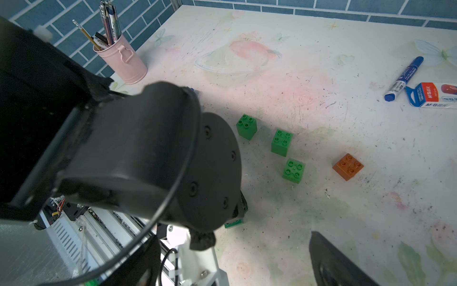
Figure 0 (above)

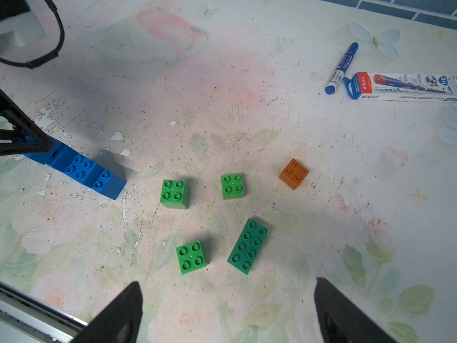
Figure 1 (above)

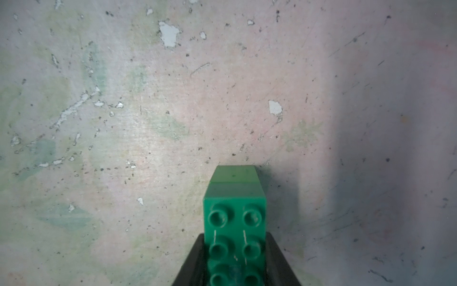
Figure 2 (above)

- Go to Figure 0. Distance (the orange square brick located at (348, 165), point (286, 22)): 463 millimetres
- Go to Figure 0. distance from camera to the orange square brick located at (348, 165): 281 millimetres
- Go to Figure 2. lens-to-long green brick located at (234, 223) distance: 81 millimetres
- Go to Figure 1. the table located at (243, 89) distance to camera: 374 millimetres
